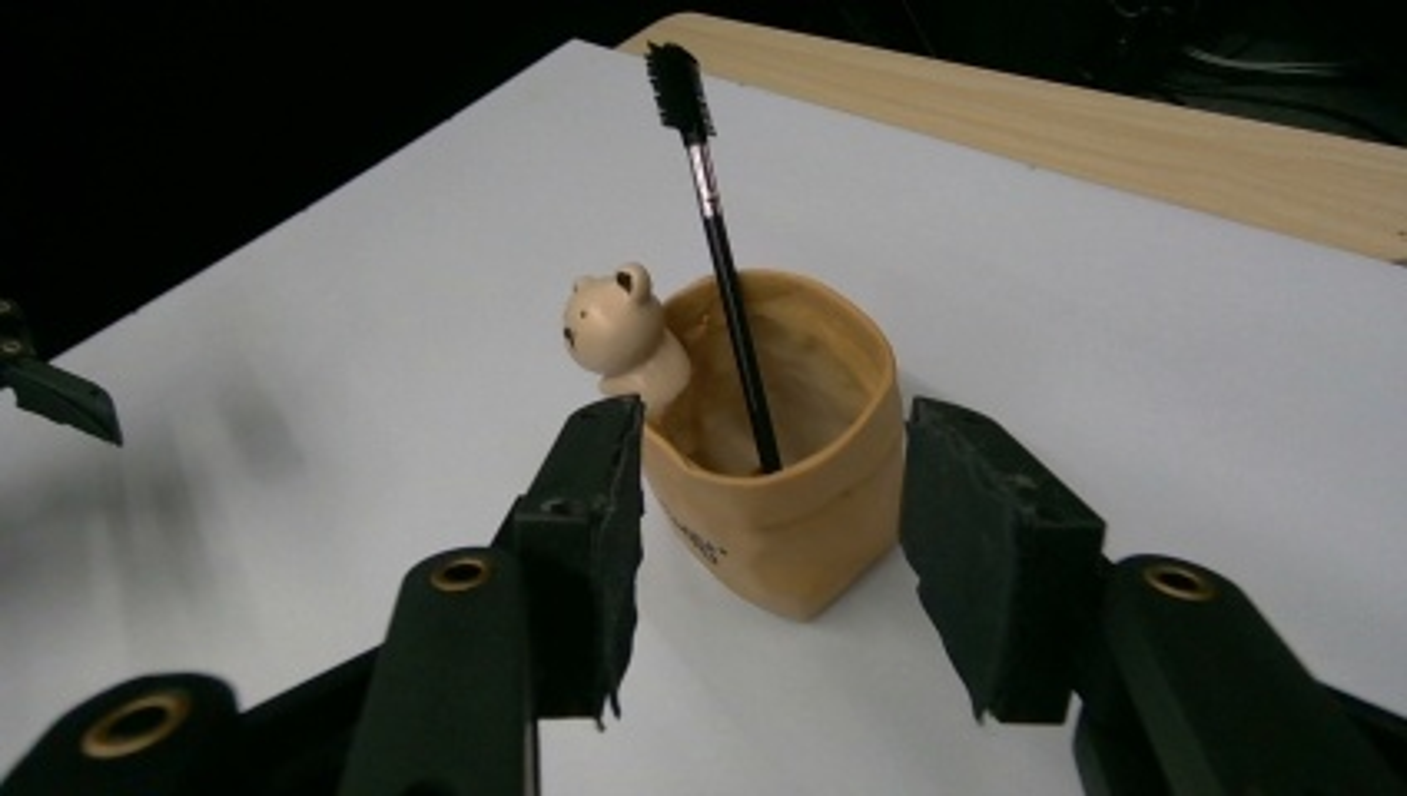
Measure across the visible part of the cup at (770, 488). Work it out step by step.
Real size: about 9.9 cm
Edges: (760, 609), (790, 272)
Size in pixels = sqrt((790 - 760)^2 + (609 - 272)^2) = 338 px
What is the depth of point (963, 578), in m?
0.082
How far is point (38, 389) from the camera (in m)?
0.270
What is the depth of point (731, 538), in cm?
18.9
